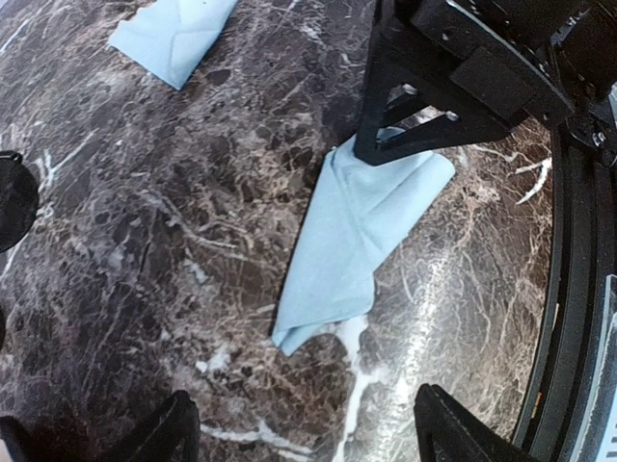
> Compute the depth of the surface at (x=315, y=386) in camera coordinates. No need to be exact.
I'd estimate 15 centimeters.
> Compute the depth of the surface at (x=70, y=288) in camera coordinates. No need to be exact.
I'd estimate 16 centimeters.
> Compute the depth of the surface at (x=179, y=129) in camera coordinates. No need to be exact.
I'd estimate 19 centimeters.
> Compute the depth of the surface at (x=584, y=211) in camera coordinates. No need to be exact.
I'd estimate 17 centimeters.
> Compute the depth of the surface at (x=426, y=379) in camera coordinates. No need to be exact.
I'd estimate 15 centimeters.
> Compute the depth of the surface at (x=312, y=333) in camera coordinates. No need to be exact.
I'd estimate 16 centimeters.
